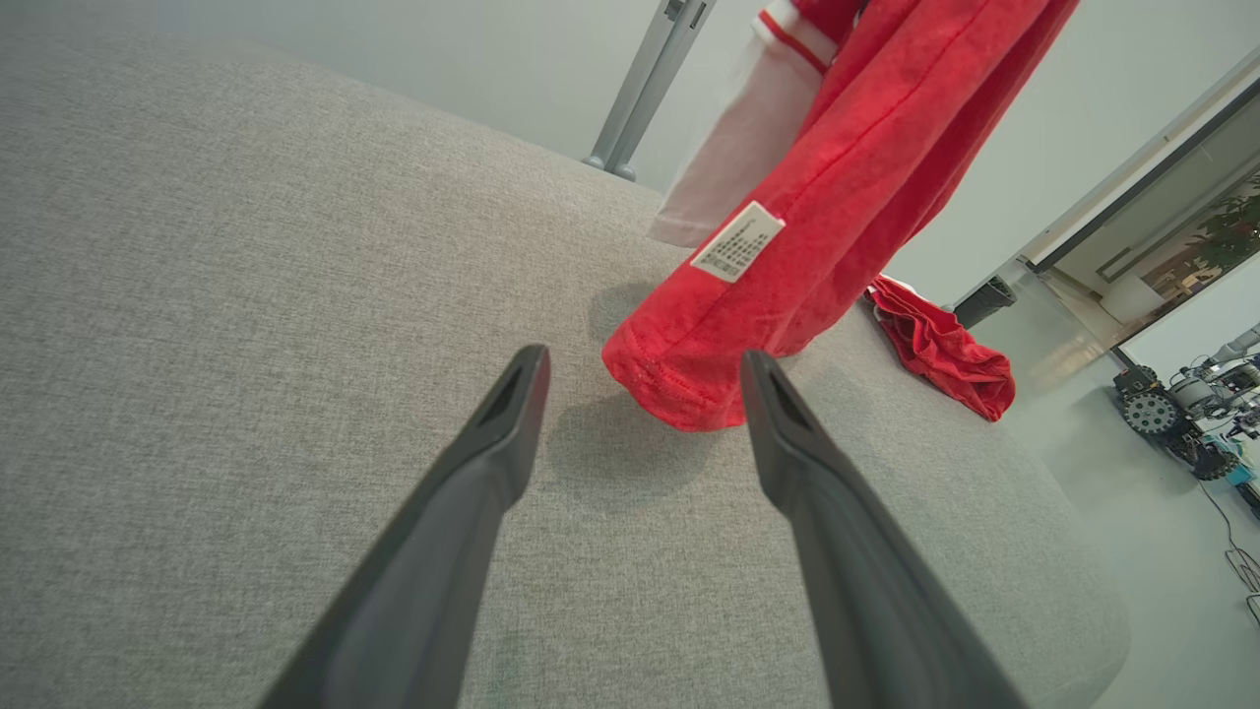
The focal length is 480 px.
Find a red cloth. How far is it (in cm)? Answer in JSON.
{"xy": [942, 355], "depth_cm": 44.4}
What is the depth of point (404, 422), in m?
0.20
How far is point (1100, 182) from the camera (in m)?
0.93
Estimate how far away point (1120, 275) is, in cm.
326.4
